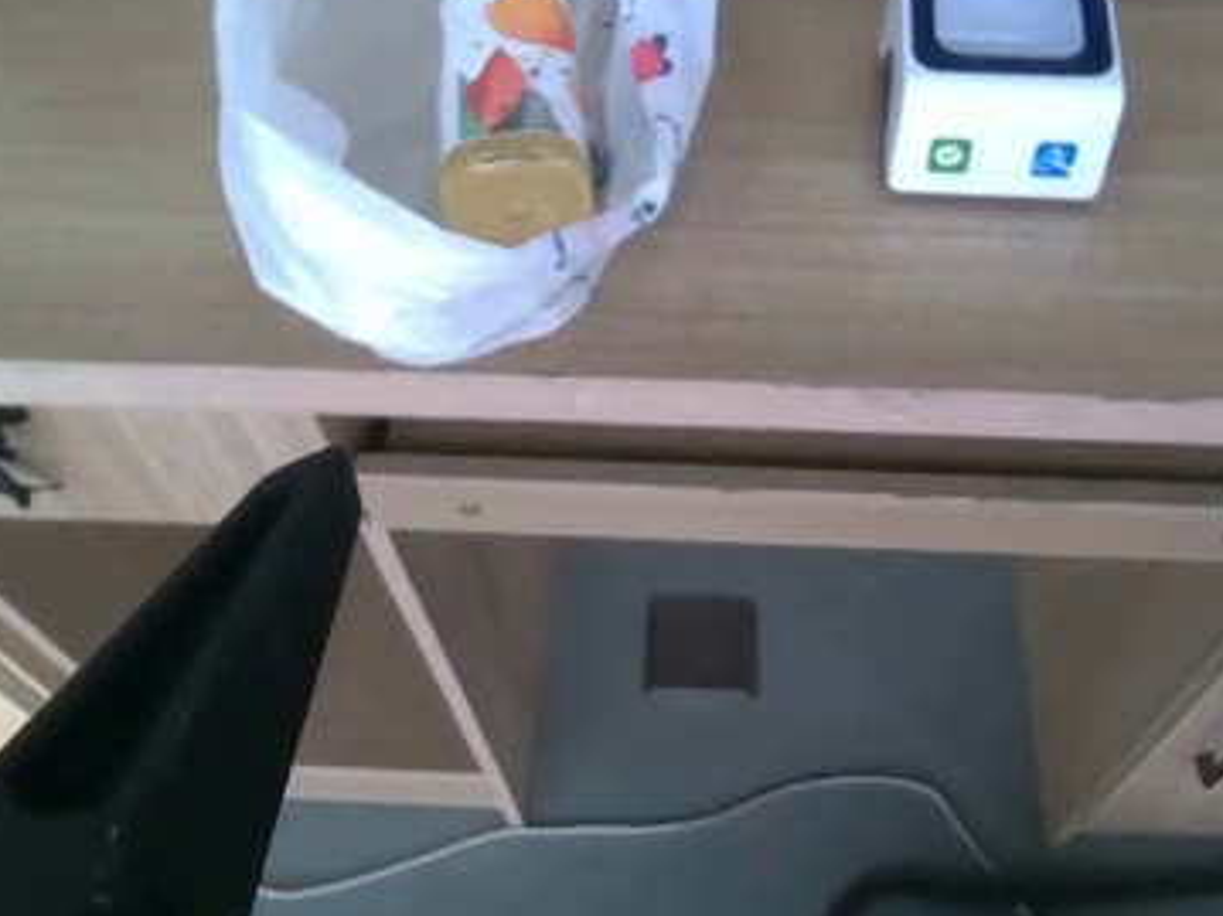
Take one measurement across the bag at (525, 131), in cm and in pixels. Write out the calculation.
Physical size ≈ 18.3 cm
Opposite edges: (219, 131), (693, 131)
Apparent size = 693 − 219 = 474 px
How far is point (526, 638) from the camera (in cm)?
104.4
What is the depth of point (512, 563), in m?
0.960
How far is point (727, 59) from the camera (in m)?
0.571
